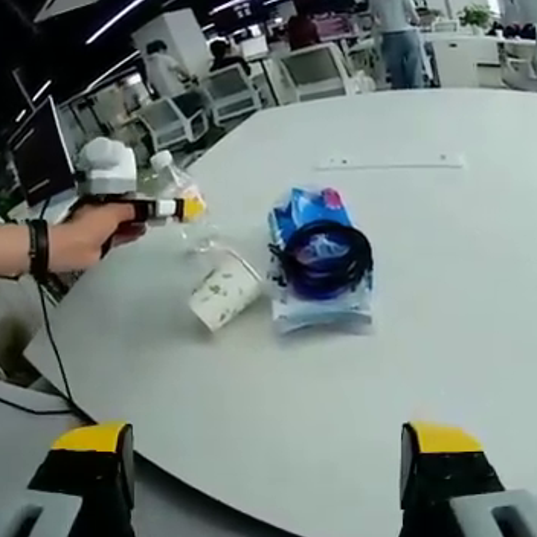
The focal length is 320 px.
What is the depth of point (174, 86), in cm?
313.3
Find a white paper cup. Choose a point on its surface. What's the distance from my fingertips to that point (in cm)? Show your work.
Where the fingertips would meet: pixel (284, 416), depth ≈ 12.8 cm
White paper cup: pixel (234, 284), depth ≈ 35.9 cm
Ahead = object depth − fingertip depth = 35.9 − 12.8 = 23.1 cm
Right of the fingertips ≈ -3.8 cm
Down from the fingertips ≈ -5.5 cm
Distance = √(ahead² + right² + down²) = √(23.1² + (-3.8)² + (-5.5)²) = 24.0 cm
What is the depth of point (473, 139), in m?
0.505
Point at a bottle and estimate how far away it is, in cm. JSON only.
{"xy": [176, 185], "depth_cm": 46.7}
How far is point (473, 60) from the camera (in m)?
1.855
